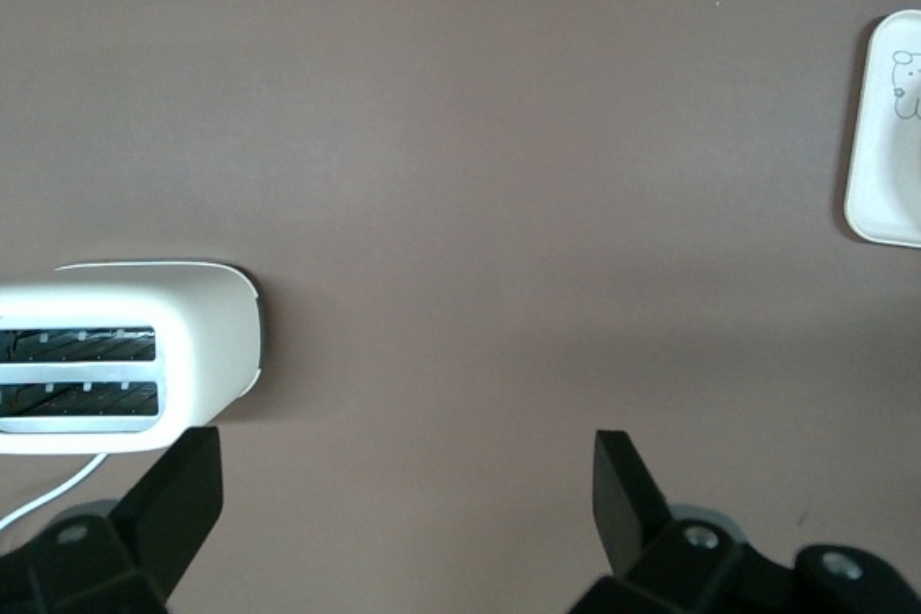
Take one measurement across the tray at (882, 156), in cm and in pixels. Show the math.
True span ≈ 22.3 cm
Opposite edges: (905, 12), (905, 244)
Span in the image = 244 − 12 = 232 px
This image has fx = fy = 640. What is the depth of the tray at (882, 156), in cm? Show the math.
Depth = focal length × true span ÷ span in the image = 640 × 22.3 ÷ 232 = 61.5 cm
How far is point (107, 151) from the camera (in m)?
0.62
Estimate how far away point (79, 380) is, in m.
0.49
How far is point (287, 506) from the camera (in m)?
0.63
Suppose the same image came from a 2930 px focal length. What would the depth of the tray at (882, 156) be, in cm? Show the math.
Depth = focal length × true span ÷ span in the image = 2930 × 22.3 ÷ 232 = 281.6 cm
